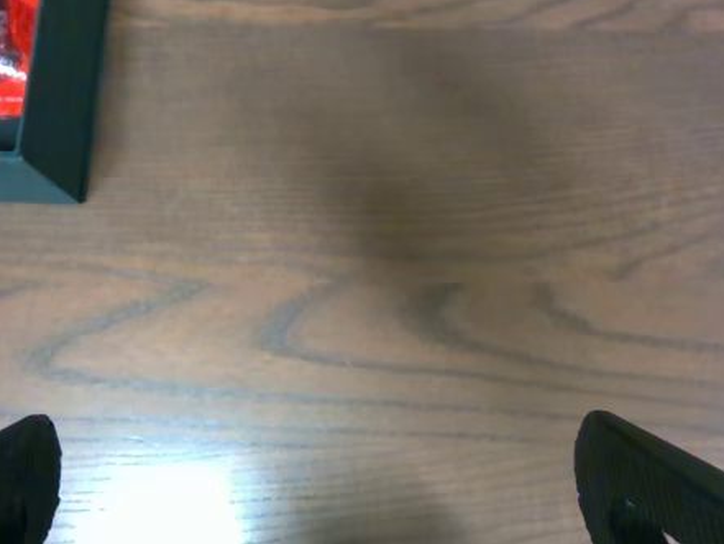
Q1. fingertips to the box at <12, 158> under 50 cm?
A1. yes

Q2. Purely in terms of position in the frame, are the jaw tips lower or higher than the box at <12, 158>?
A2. lower

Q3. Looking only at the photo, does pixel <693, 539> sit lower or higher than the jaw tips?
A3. lower

